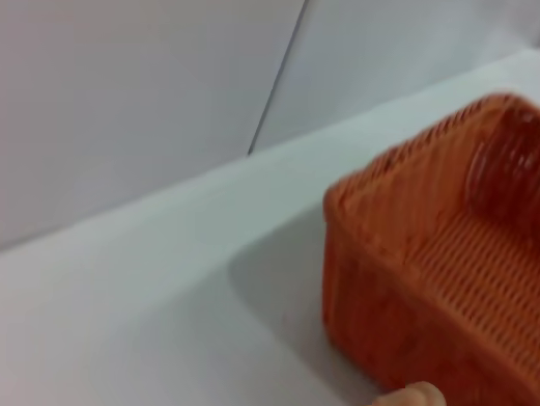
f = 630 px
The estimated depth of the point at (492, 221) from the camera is 52.8 centimetres.
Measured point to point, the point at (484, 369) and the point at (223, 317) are 15.6 centimetres apart.
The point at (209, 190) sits 46.3 centimetres from the camera.
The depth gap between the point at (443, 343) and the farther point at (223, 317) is 7.8 centimetres.
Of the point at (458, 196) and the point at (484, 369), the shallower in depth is the point at (484, 369).
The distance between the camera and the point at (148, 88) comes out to 36.1 centimetres.
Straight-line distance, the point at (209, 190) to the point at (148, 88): 11.8 centimetres.
